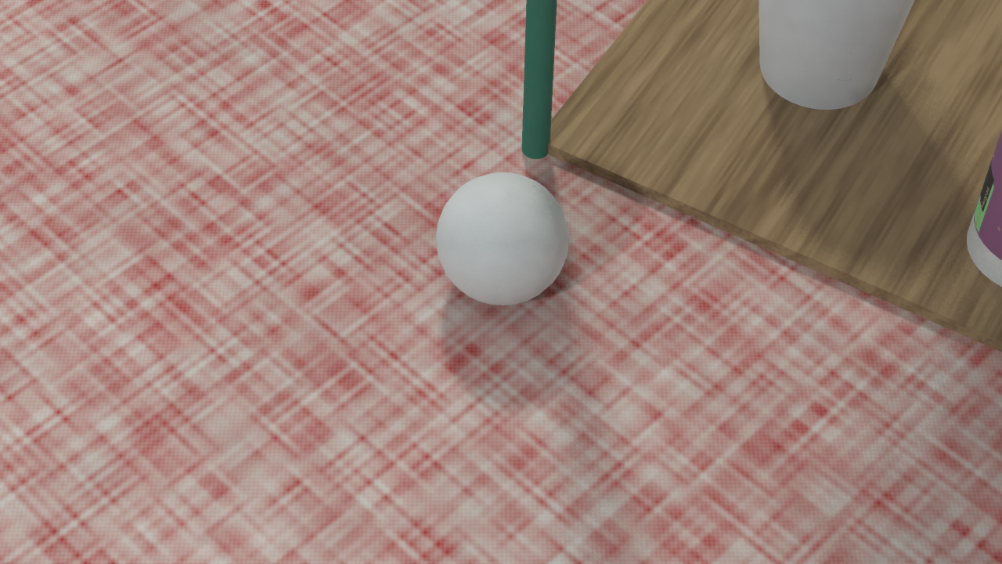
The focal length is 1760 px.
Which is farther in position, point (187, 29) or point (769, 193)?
point (187, 29)

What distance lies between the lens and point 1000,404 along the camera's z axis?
2.406 feet

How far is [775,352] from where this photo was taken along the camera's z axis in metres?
0.75

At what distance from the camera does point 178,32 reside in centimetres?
86.9

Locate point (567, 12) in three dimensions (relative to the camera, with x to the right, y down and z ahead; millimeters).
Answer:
(33, -135, 881)

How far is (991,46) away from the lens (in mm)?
860

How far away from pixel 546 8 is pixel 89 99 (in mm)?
237

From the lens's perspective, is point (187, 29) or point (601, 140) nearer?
point (601, 140)

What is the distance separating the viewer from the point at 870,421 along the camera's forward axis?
727 millimetres

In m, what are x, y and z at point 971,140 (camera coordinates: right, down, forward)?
(0.219, -0.066, 0.820)

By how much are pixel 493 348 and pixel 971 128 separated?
257 mm

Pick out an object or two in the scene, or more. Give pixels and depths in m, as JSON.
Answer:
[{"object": "ball", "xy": [502, 238], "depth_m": 0.721}]

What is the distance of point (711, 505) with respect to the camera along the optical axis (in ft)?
2.30

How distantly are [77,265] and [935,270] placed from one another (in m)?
0.38

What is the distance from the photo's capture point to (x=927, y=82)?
84.3 centimetres

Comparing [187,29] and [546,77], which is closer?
[546,77]

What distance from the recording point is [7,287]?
766 millimetres

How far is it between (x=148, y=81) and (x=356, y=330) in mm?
185
